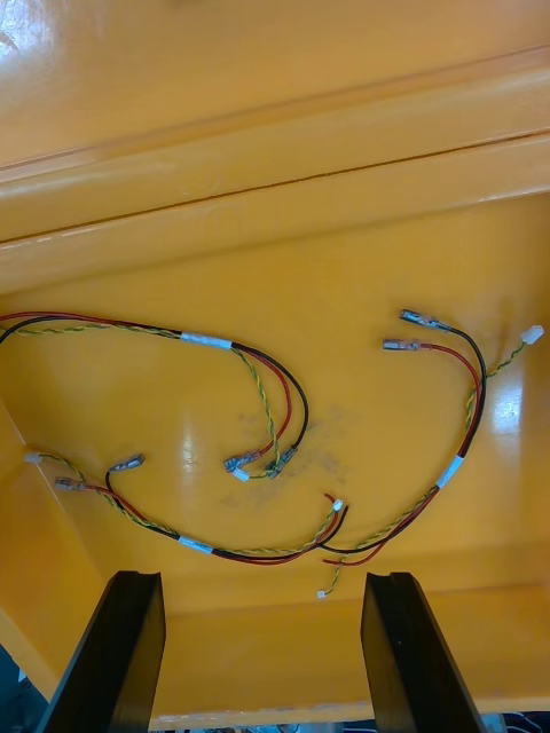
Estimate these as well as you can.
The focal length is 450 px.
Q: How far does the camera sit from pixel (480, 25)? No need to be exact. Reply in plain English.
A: The range from the camera to pixel (480, 25) is 15 cm.
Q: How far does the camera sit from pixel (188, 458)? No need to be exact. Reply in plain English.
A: The range from the camera to pixel (188, 458) is 25 cm.
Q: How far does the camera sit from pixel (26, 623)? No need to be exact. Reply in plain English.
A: The range from the camera to pixel (26, 623) is 24 cm.
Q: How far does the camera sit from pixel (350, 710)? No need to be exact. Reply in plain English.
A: The range from the camera to pixel (350, 710) is 26 cm.
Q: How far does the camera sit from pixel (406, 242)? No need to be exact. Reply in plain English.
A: The range from the camera to pixel (406, 242) is 19 cm.
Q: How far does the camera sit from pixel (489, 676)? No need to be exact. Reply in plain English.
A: The range from the camera to pixel (489, 676) is 26 cm.
